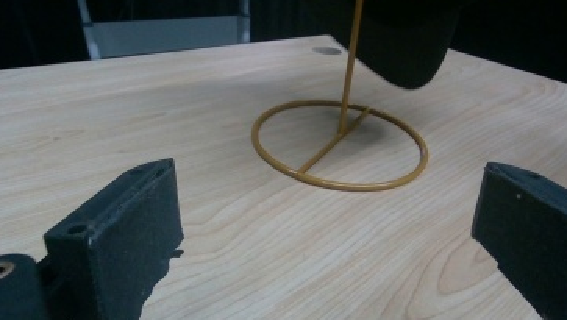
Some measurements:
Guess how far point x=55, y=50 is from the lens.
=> around 1502 mm
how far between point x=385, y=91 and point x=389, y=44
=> around 173 mm
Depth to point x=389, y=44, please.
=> around 264 mm
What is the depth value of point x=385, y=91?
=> around 430 mm
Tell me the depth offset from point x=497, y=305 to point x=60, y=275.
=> around -112 mm
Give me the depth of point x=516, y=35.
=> around 1196 mm
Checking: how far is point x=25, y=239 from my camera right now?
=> around 196 mm
